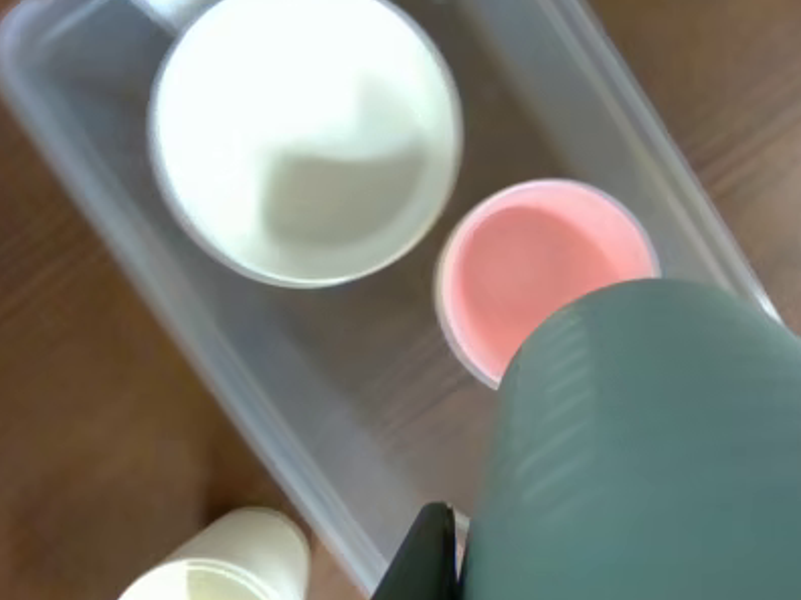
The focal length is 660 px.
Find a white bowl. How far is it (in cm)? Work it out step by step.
Pixel: (308, 134)
Edges: (150, 132), (462, 132)
Apparent size = 462 - 150 = 312 px
True size: about 12.3 cm
Distance = focal length * true size / apparent size = 660 * 12.3 / 312 = 26.0 cm
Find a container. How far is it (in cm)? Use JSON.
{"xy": [336, 376], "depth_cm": 33.9}
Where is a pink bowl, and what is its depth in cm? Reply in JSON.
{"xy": [547, 243], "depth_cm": 24.0}
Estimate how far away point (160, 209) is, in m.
0.266
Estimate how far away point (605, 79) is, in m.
0.333
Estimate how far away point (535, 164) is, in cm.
33.5
